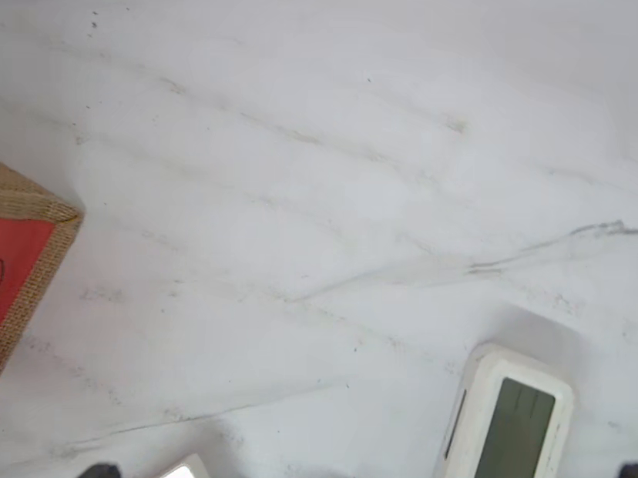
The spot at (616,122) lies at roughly 11.4 inches from the camera.
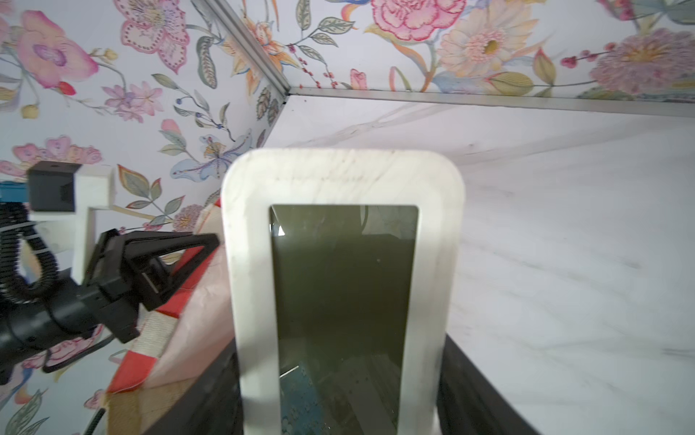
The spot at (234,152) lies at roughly 28.0 inches from the camera.
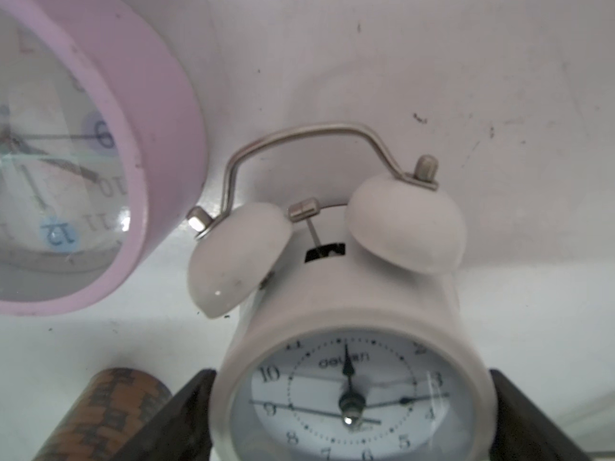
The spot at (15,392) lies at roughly 6.8 inches from the camera.
